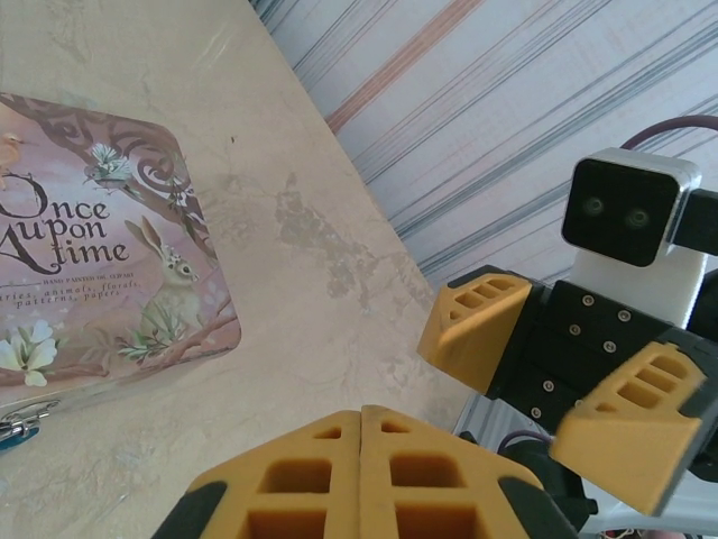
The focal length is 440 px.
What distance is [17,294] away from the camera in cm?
21.2

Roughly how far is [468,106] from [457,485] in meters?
0.67

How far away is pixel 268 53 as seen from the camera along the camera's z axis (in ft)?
2.17

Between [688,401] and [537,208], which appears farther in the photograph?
[537,208]

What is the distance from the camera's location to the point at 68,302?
0.23 metres

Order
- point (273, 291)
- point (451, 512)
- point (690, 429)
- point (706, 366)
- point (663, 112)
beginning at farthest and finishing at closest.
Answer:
point (663, 112), point (273, 291), point (706, 366), point (690, 429), point (451, 512)

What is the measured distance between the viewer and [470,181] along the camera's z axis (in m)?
0.69

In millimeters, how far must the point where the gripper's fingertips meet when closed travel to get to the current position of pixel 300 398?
337

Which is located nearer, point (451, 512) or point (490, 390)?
point (451, 512)

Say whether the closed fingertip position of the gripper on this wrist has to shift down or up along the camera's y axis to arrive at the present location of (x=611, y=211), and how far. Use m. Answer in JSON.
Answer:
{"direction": "up", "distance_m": 0.058}

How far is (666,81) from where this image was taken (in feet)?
1.77

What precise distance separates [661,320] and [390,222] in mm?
600

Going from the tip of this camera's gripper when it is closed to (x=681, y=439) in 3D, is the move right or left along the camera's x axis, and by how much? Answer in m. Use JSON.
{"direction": "right", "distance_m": 0.093}

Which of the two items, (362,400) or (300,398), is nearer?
(300,398)

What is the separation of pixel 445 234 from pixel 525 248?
5.02 inches

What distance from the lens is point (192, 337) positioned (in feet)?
0.88

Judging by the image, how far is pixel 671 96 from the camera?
541 millimetres

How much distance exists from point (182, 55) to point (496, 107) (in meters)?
0.43

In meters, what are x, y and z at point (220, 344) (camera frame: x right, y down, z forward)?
(-0.086, 0.049, 0.279)

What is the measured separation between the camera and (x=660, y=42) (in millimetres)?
530

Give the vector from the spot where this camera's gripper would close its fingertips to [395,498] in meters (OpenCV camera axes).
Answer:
(0.005, -0.004, -0.036)

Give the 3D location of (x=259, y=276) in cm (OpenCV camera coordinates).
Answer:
(-9.7, 1.0, 44.7)

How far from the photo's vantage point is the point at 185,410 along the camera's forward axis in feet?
1.09

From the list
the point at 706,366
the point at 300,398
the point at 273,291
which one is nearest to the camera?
the point at 706,366

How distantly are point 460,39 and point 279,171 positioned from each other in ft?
1.09

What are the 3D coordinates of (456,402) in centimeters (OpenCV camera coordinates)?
(14.1, 18.8, 60.4)

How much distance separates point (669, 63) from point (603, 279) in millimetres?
501
